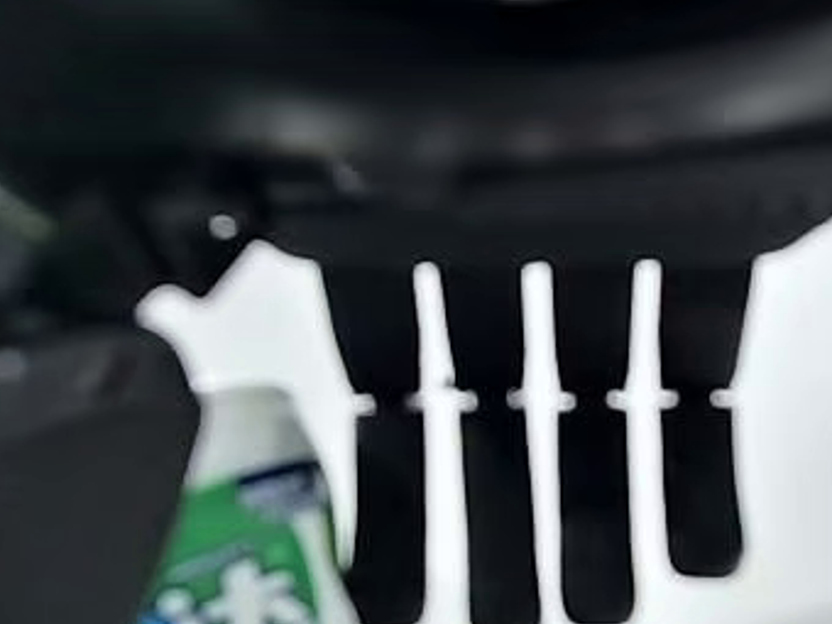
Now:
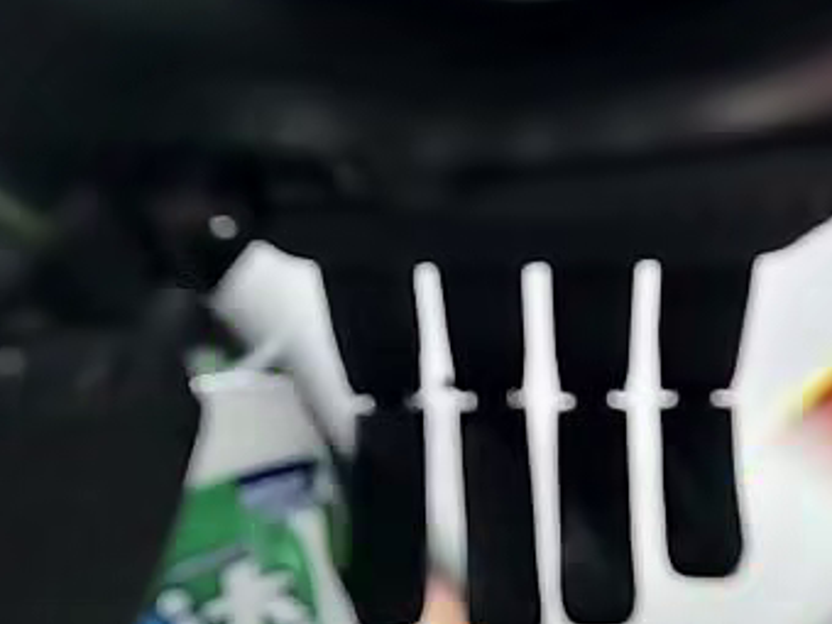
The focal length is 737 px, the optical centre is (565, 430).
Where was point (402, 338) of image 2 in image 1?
on the gripper
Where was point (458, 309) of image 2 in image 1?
on the gripper
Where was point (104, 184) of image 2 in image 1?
on the gripper
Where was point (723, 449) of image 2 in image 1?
on the gripper
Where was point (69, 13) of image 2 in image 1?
on the gripper
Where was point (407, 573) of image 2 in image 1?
on the gripper
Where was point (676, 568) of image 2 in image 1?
on the gripper
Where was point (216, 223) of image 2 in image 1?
on the gripper
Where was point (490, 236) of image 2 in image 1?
on the gripper
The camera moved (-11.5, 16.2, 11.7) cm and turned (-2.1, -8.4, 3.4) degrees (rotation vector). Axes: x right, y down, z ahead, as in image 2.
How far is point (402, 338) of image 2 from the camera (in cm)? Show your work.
Same point in image 1: it moves with the camera, so can't triangulate
Estimated depth ≈ 11.4 cm
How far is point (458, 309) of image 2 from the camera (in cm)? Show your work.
Same point in image 1: it moves with the camera, so can't triangulate
Estimated depth ≈ 11.4 cm
